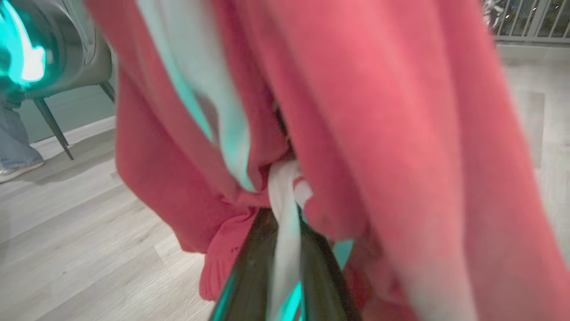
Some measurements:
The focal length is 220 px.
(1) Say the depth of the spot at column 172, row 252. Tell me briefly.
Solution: The depth is 0.865 m.
